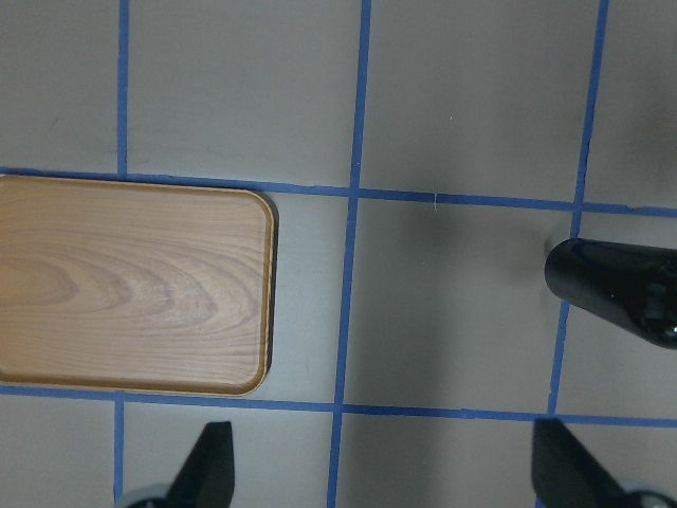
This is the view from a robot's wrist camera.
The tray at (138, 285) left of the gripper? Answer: Yes
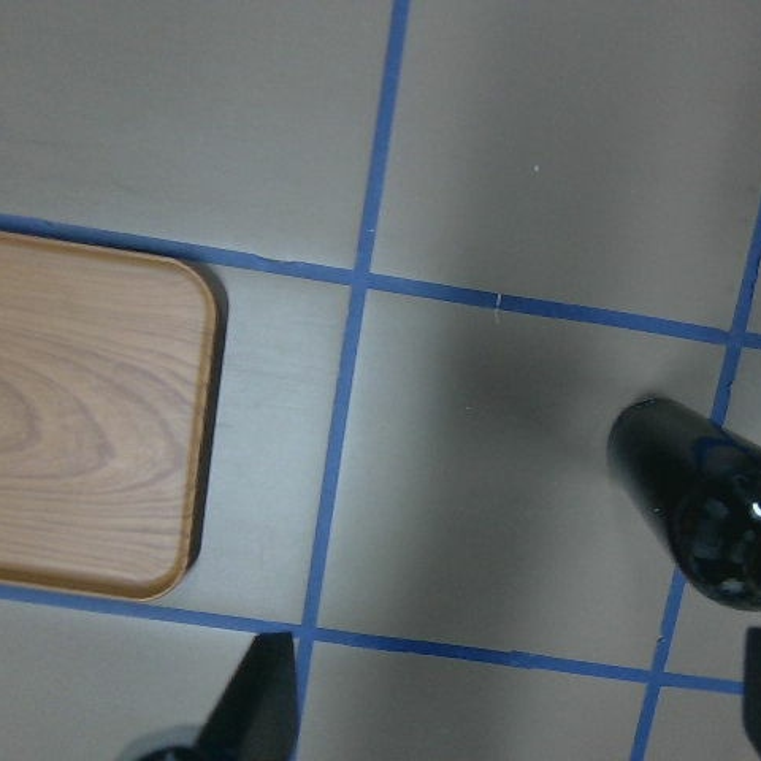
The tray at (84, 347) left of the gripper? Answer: Yes
